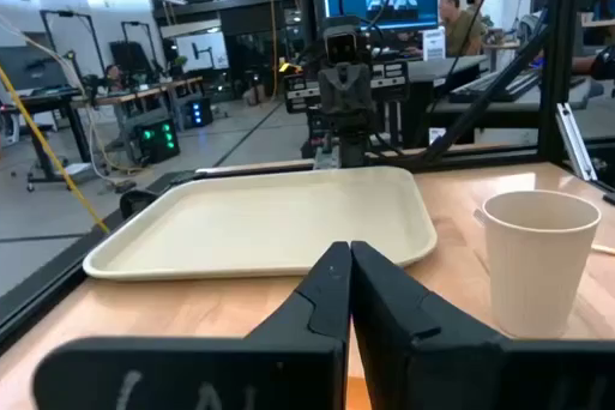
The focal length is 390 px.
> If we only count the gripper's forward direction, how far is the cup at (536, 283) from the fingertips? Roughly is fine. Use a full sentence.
Only counting the approach direction, the cup at (536, 283) is forward of the fingertip plane by 16 centimetres.
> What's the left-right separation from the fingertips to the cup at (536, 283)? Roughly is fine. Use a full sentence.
For the fingers to line up with the cup at (536, 283), the hand should shift 16 centimetres to the right.
